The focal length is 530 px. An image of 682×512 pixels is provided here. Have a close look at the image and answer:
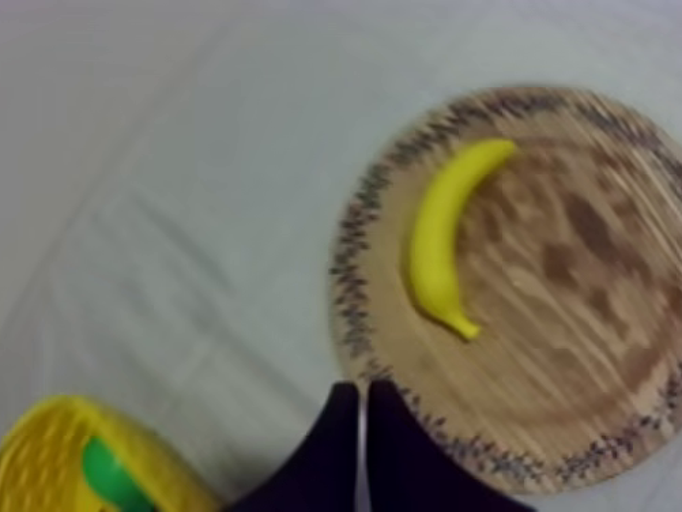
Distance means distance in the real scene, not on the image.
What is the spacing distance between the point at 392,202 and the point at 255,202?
0.414 ft

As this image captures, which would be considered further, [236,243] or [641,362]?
[236,243]

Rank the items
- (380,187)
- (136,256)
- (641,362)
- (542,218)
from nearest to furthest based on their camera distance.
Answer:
(641,362) → (542,218) → (380,187) → (136,256)

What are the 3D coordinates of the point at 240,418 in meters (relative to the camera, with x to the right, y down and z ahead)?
(-0.084, 0.136, 0.421)

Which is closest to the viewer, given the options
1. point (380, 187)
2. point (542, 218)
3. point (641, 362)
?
point (641, 362)

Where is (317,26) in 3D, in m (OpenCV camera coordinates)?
(-0.025, -0.239, 0.512)

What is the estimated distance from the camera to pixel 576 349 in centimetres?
36.1

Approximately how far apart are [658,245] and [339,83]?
1.050 feet

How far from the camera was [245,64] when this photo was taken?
1.705 feet

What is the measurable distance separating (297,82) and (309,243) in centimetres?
16.8

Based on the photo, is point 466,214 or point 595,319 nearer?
point 595,319

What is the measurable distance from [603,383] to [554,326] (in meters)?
0.059

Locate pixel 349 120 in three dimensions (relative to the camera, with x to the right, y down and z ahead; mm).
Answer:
(7, -123, 470)

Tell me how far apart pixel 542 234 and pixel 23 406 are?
55.2cm

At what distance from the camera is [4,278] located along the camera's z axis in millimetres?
441

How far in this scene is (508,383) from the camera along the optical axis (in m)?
0.367

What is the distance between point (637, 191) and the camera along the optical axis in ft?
1.240

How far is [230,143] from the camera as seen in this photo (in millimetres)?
497

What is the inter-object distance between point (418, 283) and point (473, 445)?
0.128 m

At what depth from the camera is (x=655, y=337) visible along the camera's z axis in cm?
34.6

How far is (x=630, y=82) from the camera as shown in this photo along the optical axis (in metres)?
0.407

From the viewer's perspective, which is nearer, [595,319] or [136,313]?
[595,319]

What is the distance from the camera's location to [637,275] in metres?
0.361
